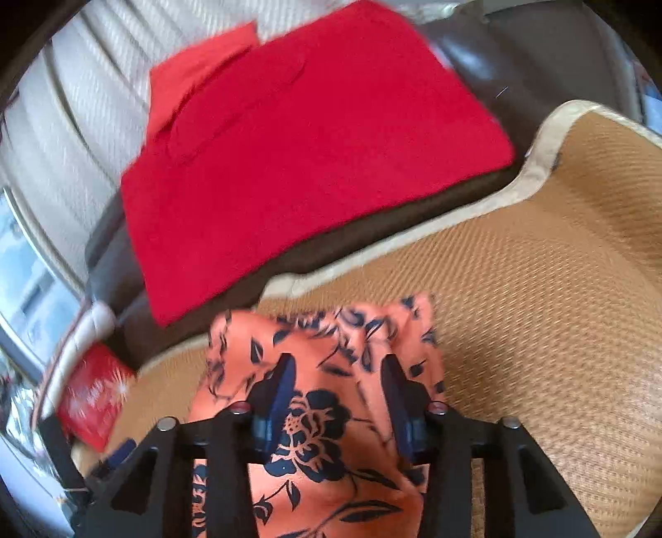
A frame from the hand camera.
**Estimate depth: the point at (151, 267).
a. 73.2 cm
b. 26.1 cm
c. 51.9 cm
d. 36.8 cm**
c.

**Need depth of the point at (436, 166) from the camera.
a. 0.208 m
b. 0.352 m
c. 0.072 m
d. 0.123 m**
b.

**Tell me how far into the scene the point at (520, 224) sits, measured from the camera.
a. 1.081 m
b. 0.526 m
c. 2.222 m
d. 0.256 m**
d.

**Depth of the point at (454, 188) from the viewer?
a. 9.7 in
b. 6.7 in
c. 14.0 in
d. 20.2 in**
c.

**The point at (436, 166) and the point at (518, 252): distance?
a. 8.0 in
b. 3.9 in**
a.

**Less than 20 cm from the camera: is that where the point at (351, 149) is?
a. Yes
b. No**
b.

